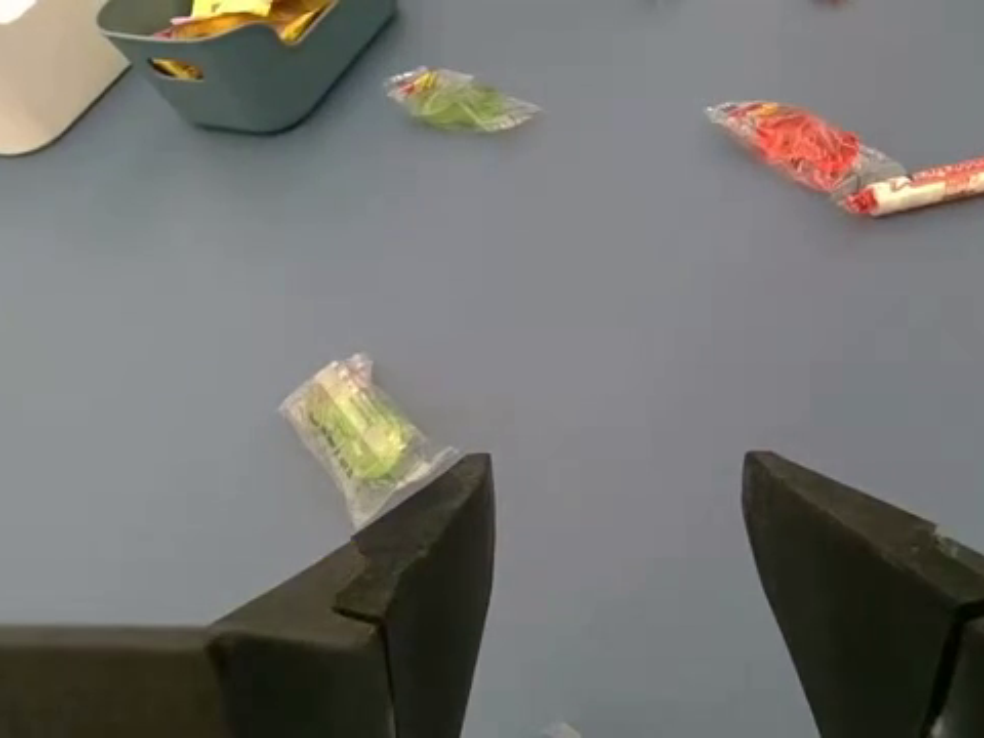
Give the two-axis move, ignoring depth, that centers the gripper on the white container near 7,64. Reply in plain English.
To aim the arm at the white container, jog it 29.7 centimetres left and 9.1 centimetres up.

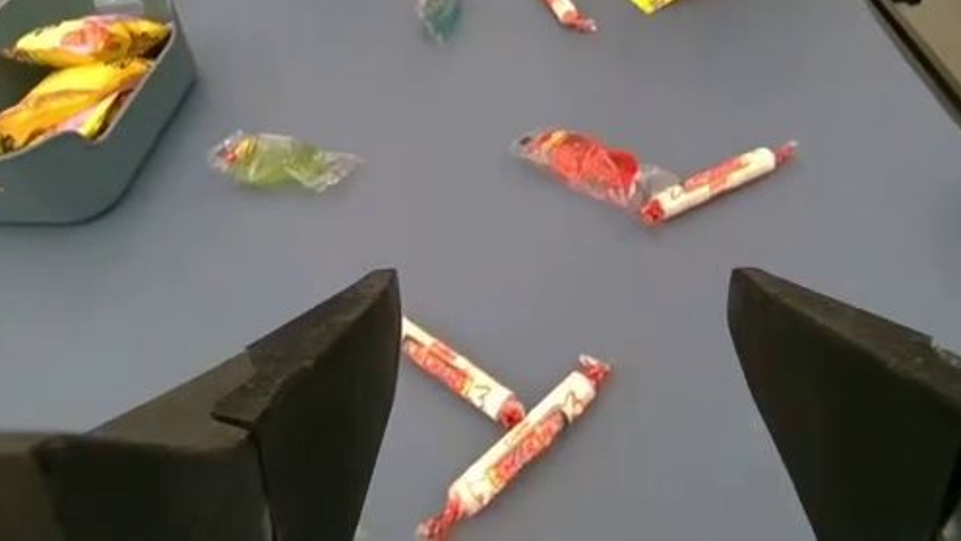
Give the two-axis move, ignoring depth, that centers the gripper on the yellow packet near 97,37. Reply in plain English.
To aim the arm at the yellow packet near 97,37, jog it 23.3 centimetres left and 2.2 centimetres up.

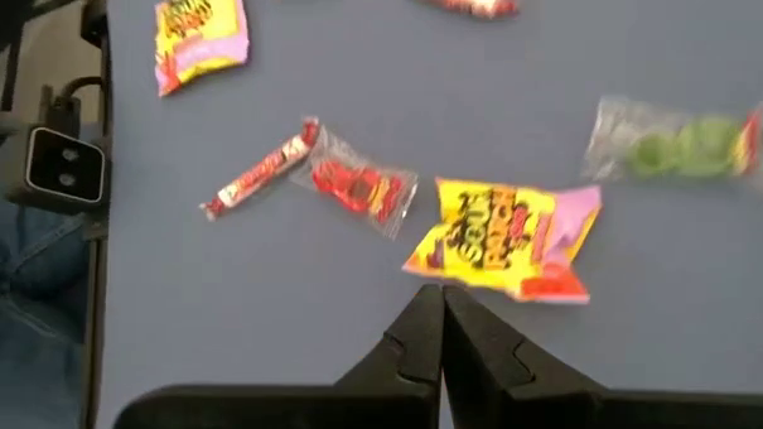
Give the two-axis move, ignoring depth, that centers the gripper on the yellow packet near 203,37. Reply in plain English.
To aim the arm at the yellow packet near 203,37, jog it 14.9 centimetres left and 8.1 centimetres up.

